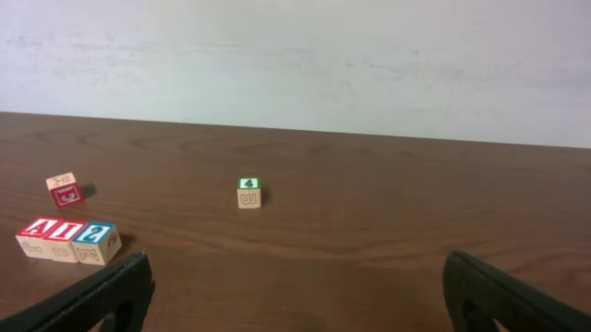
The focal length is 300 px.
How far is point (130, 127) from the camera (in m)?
0.600
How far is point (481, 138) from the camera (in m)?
0.615
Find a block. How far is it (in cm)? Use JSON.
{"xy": [97, 243], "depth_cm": 29.0}
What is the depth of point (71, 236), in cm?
29.6
